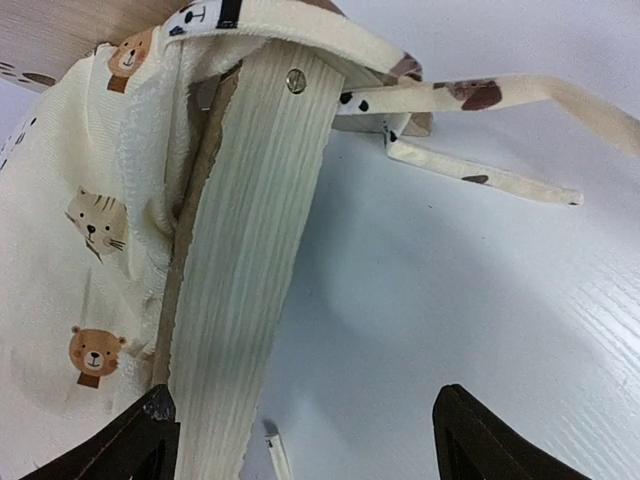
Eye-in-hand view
Prompt: Quick one: depth of the spot at pixel [366, 416], in mm?
Response: 189

Prompt: Quick one: depth of the spot at pixel [167, 312], in mm?
Response: 113

Prompt: Quick one: depth of the spot at pixel [328, 286], in mm?
Response: 221

Prompt: Quick one: depth of the spot at pixel [192, 49], in mm?
Response: 87

Prompt: Quick one: depth of the spot at pixel [164, 337], in mm?
Response: 114

Prompt: Quick one: depth of the spot at pixel [494, 13], in mm?
Response: 164

Prompt: If I'm looking through this camera, how far away is the spot at pixel [456, 457], in mm?
Response: 80

Prompt: How far is it from the spot at pixel [167, 312] over to the spot at pixel [192, 49], in mm?
Response: 88

